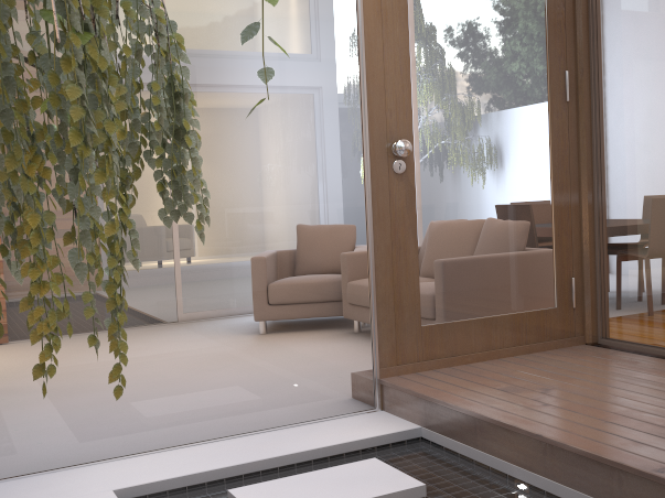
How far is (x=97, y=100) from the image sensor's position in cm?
124

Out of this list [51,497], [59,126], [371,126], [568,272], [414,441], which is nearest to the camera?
[59,126]

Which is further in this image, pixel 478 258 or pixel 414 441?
pixel 478 258

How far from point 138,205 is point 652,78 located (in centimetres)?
215

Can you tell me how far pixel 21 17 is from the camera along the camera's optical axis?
3531 mm

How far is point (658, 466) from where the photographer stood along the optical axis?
2.37 m

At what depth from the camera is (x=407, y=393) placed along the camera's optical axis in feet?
12.4

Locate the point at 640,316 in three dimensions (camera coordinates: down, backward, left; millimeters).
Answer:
(314, -4068, -1395)

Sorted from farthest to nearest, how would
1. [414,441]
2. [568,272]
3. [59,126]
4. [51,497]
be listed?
1. [568,272]
2. [414,441]
3. [51,497]
4. [59,126]

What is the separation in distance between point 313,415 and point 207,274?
725mm

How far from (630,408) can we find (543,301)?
51.1 inches

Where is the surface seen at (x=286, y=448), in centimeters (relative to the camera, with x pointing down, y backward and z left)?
(74, -356, 14)

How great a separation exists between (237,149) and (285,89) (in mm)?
304

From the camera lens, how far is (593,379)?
3.56 meters

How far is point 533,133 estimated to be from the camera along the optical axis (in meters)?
4.26

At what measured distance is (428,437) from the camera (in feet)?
11.9

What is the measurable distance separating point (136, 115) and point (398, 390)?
243 cm

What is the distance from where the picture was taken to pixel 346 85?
3934 mm

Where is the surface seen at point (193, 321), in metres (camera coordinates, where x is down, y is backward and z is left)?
(0.27, -3.76, 0.49)

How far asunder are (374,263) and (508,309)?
2.33 feet

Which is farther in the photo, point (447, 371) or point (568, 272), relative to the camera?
point (568, 272)

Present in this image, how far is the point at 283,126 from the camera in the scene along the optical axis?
3852mm
